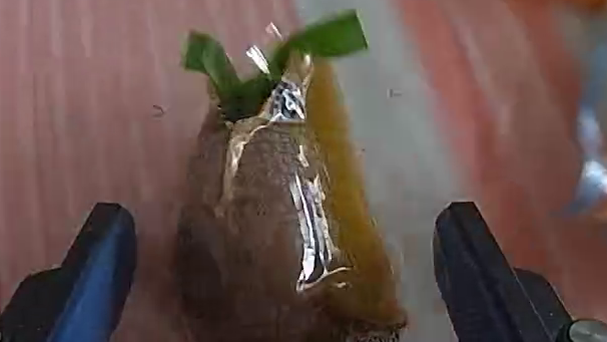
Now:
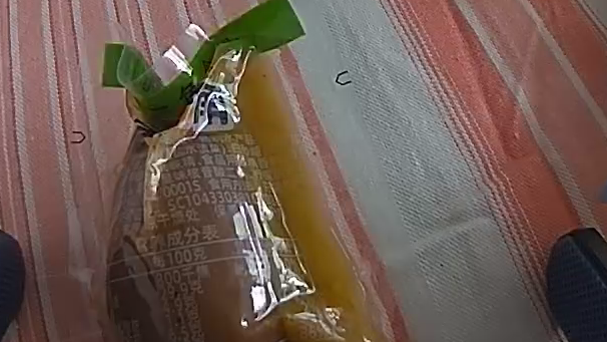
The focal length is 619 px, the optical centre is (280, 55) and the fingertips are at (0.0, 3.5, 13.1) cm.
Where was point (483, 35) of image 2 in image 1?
[477, 58]
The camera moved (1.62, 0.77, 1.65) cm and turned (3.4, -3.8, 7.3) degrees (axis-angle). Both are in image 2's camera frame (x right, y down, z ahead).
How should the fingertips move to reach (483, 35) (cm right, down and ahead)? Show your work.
Same point in image 1: (477, 58)
Lens distortion: small
Without the rotation = (477, 58) rotated by (-3.4, 3.8, -7.3) degrees = (524, 67)
Shift in x = 524 - 483 = 41 px
Pixels from centre = 524 - 280 = 244 px
Depth = (focal length * move right - pixels from centre * move ahead) / shift = (619 * 1.62 - 244 * 1.65) / 41 = (1002.78 - 402.6) / 41 = 600.18 / 41 = 14.6 cm
Right of the camera ≈ 5.0 cm
Down from the camera ≈ -0.5 cm
Offset = (right, down, depth) - fingertips = (5.0, -0.5, 14.6) - (0.0, 3.5, 13.1) = (5.0, -4.0, 1.5) cm
Between the fingers? no
